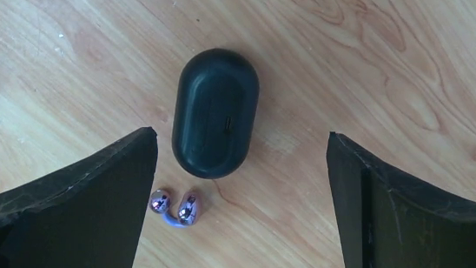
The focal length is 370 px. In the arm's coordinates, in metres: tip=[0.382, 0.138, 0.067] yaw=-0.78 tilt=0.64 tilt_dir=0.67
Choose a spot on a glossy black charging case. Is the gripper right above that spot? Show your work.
Glossy black charging case: pixel (219, 80)
Where the gripper would land: (237, 117)
Error right in the picture: about -0.008 m
Error up in the picture: about 0.018 m
Picture right, in the arm's axes = (cos(yaw), sin(yaw)) = (cos(-0.78), sin(-0.78)) = (0.711, -0.703)
Picture up, in the arm's axes = (-sin(yaw), cos(yaw)) = (0.703, 0.711)
Move = error right * picture right + error up * picture up = -0.008 * (0.711, -0.703) + 0.018 * (0.703, 0.711) = (0.007, 0.018) m
Target = tip + move = (0.382, 0.138) + (0.007, 0.018) = (0.389, 0.156) m
Length of the move = sqrt(0.007^2 + 0.018^2) = 0.019 m
Lined up (within 0.02 m)? 0.019 < 0.02, so yes
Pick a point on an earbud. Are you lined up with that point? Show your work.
Earbud: pixel (160, 202)
Where the gripper would land: (237, 117)
Error right in the picture: about -0.043 m
Error up in the picture: about -0.051 m
Picture right, in the arm's axes = (cos(yaw), sin(yaw)) = (cos(-0.78), sin(-0.78)) = (0.711, -0.703)
Picture up, in the arm's axes = (-sin(yaw), cos(yaw)) = (0.703, 0.711)
Move = error right * picture right + error up * picture up = -0.043 * (0.711, -0.703) + (-0.051) * (0.703, 0.711) = (-0.066, -0.006) m
Target = tip + move = (0.382, 0.138) + (-0.066, -0.006) = (0.316, 0.132) m
Length of the move = sqrt((-0.066)^2 + (-0.006)^2) = 0.066 m
Lined up (within 0.02 m)? 0.066 >= 0.02, so no
